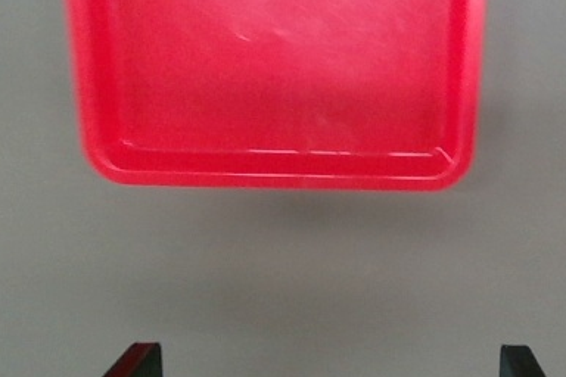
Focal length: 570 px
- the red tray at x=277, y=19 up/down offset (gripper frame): 13.7 cm up
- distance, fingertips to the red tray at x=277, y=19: 36.3 cm
